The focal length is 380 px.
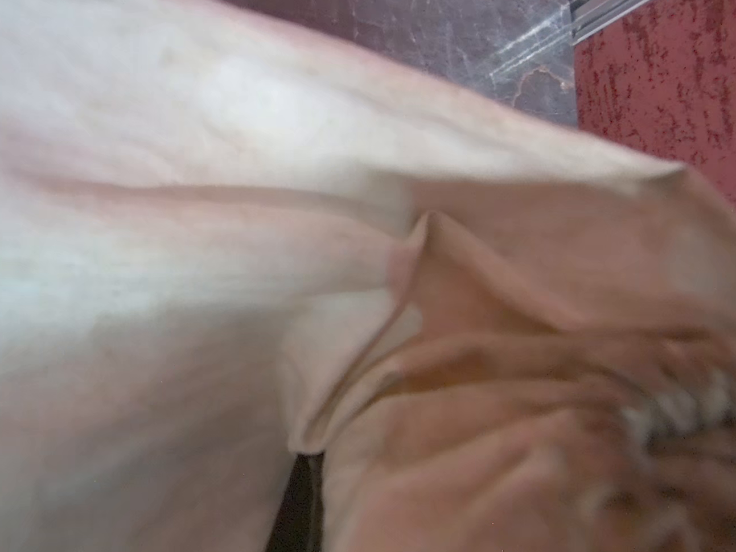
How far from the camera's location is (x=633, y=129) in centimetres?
36.1

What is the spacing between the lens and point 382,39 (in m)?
0.235

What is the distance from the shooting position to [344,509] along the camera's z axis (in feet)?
0.242

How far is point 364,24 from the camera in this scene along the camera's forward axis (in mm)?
228

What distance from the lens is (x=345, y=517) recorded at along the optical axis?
0.074 metres

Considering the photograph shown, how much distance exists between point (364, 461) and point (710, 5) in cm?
42.7

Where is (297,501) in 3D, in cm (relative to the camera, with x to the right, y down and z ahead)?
(-1.4, 4.1, 7.8)

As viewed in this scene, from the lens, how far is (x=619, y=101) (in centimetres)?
37.1

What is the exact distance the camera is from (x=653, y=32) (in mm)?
347

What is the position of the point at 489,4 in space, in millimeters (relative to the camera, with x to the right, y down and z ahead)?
(90, -191, 287)

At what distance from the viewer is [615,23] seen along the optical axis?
0.372 m

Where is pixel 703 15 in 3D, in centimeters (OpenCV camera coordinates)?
(26.0, -19.1, 31.8)

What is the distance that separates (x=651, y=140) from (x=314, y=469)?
402mm

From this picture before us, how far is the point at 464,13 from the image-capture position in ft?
0.894
